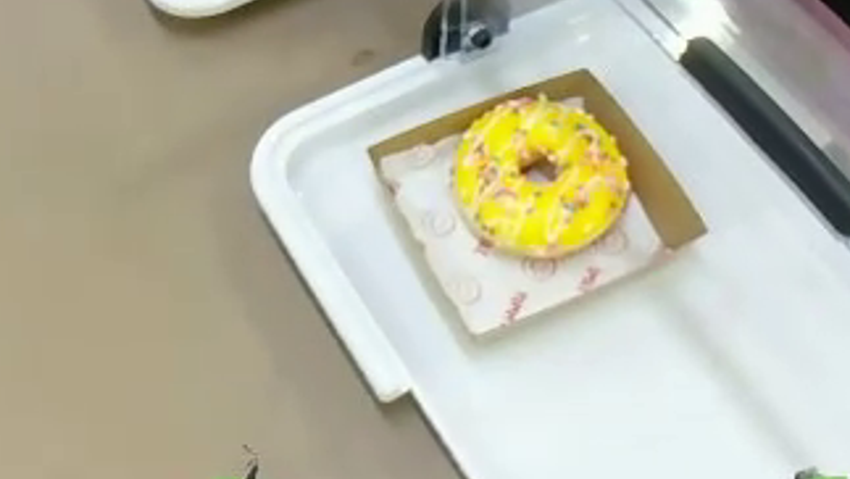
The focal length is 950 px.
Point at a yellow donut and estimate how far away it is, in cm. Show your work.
Location: (538, 167)
Edges: (478, 119), (597, 238)
Size in pixels = √((597 − 478)² + (238 − 119)²) = 168 px
True size ≈ 9.4 cm
Depth = focal length × true size ÷ size in pixels = 950 × 9.4 ÷ 168 = 53.2 cm
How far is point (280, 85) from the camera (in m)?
0.58
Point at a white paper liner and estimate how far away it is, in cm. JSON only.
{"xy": [490, 285], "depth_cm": 50.4}
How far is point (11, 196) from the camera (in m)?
0.52
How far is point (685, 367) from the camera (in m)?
0.49
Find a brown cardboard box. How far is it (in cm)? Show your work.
Location: (667, 206)
Edges: (415, 247), (651, 148)
Size in pixels = √((651 − 415)² + (247 − 148)²) = 256 px
True size ≈ 14.1 cm
Depth = focal length × true size ÷ size in pixels = 950 × 14.1 ÷ 256 = 52.3 cm
